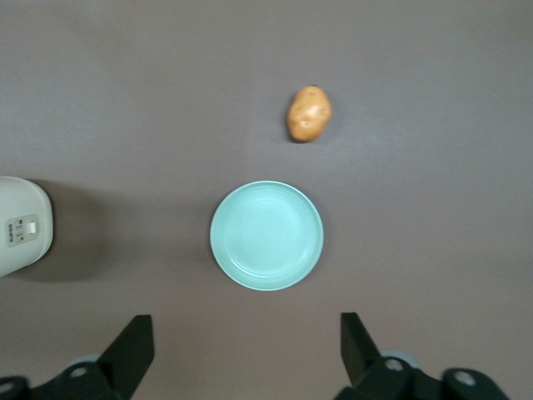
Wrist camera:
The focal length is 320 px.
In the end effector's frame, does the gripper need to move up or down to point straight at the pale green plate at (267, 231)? down
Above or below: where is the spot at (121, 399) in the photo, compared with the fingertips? below
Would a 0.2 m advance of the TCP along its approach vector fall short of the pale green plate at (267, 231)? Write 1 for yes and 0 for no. 1
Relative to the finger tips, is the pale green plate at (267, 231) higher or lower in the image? higher
